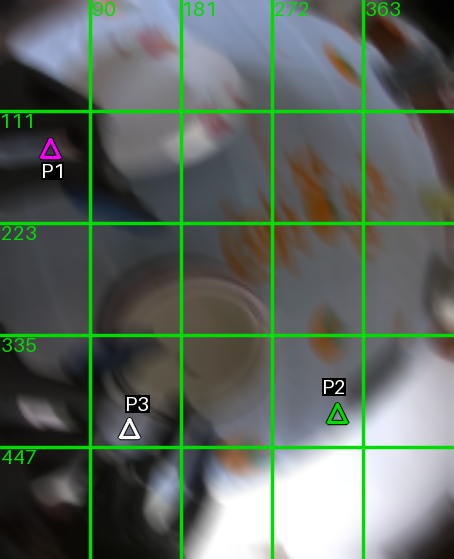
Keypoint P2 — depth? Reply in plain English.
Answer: Around 11.8in.
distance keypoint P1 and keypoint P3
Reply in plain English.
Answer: About 13.1in, straight-line.
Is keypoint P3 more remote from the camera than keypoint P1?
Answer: yep
